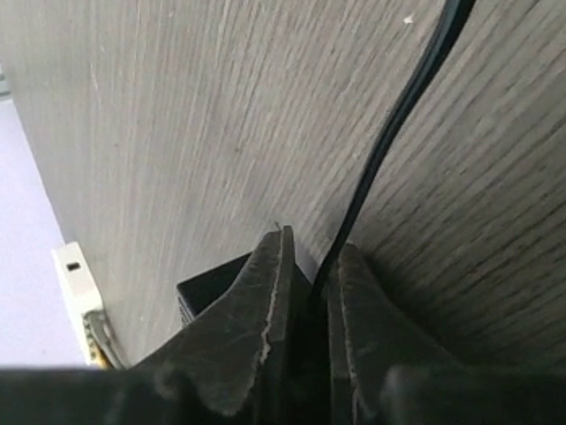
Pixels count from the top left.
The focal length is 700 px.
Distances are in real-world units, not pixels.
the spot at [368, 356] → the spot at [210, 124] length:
13.5 centimetres
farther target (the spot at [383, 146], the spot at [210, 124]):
the spot at [210, 124]
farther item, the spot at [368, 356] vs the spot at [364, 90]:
the spot at [364, 90]
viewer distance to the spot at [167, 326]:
37.0 centimetres
